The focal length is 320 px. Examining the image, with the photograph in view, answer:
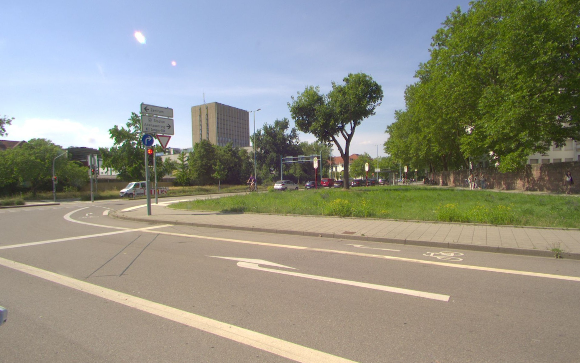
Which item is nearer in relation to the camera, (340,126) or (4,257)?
(4,257)

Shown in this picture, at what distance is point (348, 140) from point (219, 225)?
21.1 meters

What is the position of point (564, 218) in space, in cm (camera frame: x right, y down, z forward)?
(911, 118, 1058)

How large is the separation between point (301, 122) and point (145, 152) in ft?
133

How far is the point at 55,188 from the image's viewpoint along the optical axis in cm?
5163

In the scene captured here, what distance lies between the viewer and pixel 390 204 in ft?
48.1

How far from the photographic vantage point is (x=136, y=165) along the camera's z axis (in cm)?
5296

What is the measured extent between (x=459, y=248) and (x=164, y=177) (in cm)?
7483

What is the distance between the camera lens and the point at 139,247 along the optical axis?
26.3ft

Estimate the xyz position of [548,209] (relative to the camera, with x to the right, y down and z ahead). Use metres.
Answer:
(10.73, 1.13, 13.20)

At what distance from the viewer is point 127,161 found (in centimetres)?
5321

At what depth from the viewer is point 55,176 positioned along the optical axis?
47.9m

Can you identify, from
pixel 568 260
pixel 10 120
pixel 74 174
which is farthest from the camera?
pixel 10 120

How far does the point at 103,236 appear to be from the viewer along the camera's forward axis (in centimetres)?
979

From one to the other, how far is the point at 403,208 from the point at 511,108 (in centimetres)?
1619

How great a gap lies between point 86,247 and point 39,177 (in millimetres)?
50173

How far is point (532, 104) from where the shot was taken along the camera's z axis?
24.0 m

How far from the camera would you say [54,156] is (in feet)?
138

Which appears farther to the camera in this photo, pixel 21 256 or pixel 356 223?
pixel 356 223

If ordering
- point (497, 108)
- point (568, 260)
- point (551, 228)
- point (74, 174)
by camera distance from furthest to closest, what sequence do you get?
point (74, 174)
point (497, 108)
point (551, 228)
point (568, 260)

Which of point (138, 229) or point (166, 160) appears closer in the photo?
point (138, 229)

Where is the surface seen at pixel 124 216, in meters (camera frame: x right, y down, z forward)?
(-8.11, 1.63, 15.34)

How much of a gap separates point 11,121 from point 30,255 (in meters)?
70.9
